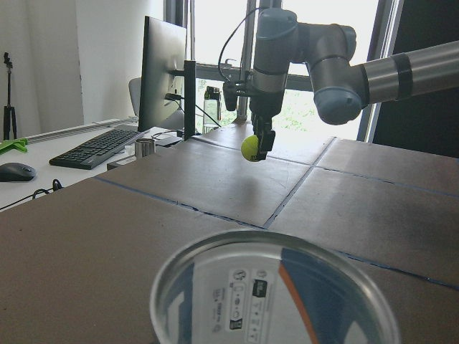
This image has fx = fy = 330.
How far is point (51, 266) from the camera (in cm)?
44.2
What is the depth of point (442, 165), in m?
1.014
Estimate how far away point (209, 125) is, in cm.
138.9
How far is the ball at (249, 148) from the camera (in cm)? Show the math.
Physical size ≈ 6.0 cm
Edges: (249, 136), (250, 161)
Size in pixels = √((250 − 249)² + (161 − 136)²) = 25 px
Depth = focal length × physical size ÷ size in pixels = 330 × 6.0 ÷ 25 = 79.2 cm
